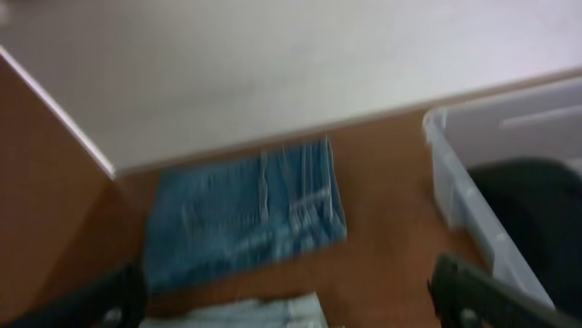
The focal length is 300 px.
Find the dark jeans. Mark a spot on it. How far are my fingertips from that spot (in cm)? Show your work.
Where the fingertips would meet: at (289, 269), depth ≈ 9.5 cm
Dark jeans: at (245, 214), depth ≈ 44.1 cm
Ahead = object depth - fingertip depth = 44.1 - 9.5 = 34.6 cm
Right of the fingertips ≈ -6.8 cm
Down from the fingertips ≈ 4.0 cm
Distance = √(ahead² + right² + down²) = √(34.6² + (-6.8)² + 4.0²) = 35.5 cm
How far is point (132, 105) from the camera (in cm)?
62.2
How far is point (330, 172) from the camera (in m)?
0.445
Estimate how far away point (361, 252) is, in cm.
40.5
